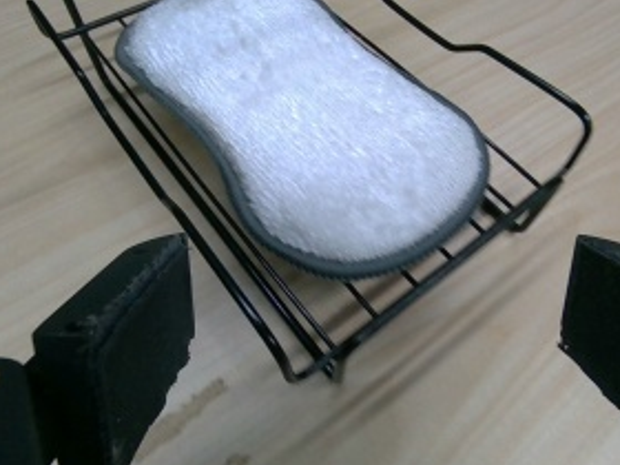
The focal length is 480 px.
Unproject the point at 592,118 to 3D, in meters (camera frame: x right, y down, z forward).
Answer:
(0.154, -0.062, 0.251)

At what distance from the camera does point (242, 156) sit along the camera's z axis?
0.17 meters

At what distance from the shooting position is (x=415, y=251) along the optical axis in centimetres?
15.6

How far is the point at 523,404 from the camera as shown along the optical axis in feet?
0.58

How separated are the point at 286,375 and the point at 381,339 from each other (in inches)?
2.39

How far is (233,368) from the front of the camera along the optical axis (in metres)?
0.18

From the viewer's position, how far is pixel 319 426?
17.2 centimetres

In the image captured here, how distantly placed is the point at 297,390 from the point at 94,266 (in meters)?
0.10

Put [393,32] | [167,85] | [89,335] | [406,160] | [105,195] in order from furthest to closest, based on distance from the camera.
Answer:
[393,32] → [105,195] → [167,85] → [406,160] → [89,335]

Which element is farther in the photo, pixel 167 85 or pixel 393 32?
pixel 393 32

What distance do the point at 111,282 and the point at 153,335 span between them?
0.01 m

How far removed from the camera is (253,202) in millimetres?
162

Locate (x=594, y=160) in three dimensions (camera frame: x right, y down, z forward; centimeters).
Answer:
(14.5, -3.7, 23.6)

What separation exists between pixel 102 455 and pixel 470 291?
0.16m

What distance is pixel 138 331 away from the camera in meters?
0.08

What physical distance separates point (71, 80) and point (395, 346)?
0.701 feet

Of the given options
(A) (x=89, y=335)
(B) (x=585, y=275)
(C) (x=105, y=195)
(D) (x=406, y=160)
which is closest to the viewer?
(A) (x=89, y=335)

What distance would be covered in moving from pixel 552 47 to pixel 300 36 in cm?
17.5

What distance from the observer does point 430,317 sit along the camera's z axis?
7.60 inches

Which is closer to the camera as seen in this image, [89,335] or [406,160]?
[89,335]

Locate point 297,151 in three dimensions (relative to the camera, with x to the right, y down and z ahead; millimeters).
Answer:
(-4, -28, 168)

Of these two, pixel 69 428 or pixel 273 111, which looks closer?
pixel 69 428

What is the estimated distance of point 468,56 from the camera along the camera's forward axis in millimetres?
275
